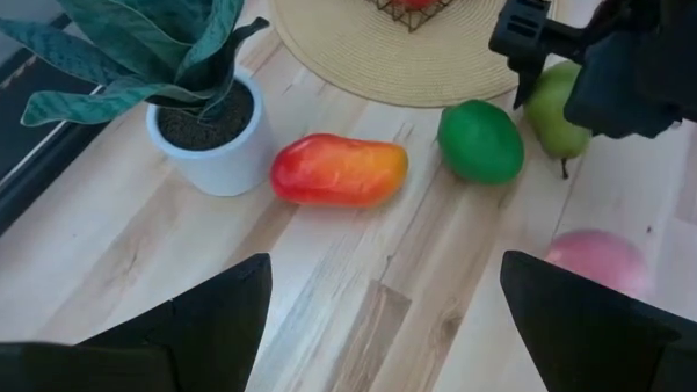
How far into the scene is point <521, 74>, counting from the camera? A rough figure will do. 326 mm
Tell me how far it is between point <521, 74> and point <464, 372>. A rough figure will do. 256 mm
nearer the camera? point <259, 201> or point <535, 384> point <535, 384>
